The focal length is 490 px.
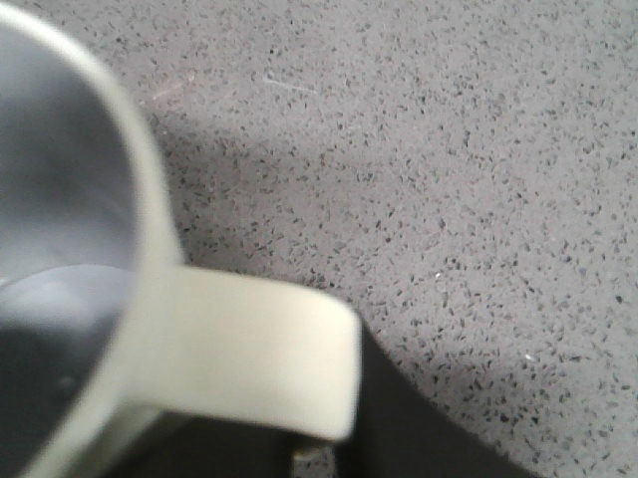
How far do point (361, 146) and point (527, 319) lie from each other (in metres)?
0.082

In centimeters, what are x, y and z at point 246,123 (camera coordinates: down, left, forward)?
(-3.8, 2.6, 18.3)

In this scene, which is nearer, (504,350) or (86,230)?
(86,230)

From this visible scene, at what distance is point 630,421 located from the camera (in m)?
0.147

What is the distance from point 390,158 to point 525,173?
5.1 cm

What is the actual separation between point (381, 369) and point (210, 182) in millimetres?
105

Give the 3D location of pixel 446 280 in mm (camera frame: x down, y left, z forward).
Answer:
(17, -43, 162)

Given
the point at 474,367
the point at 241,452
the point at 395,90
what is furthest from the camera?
the point at 395,90

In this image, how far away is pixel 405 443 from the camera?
0.208 feet

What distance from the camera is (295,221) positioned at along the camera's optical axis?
16.6 cm

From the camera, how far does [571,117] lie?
19.9cm

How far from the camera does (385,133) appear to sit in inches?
7.36

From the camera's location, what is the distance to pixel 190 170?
0.561 feet

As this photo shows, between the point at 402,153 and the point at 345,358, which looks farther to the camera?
the point at 402,153

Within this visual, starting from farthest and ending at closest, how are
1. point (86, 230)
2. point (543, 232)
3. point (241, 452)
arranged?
point (543, 232), point (86, 230), point (241, 452)

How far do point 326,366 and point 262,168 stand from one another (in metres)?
0.114

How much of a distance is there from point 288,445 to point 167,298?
0.034 m

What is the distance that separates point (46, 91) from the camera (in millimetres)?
87

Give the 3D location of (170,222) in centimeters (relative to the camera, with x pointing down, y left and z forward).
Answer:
(-0.2, 4.8, 16.2)

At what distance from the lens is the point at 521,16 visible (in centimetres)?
22.4

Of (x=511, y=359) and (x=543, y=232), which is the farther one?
(x=543, y=232)

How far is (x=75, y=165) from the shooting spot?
0.339 ft

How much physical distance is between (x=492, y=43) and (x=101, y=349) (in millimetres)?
194
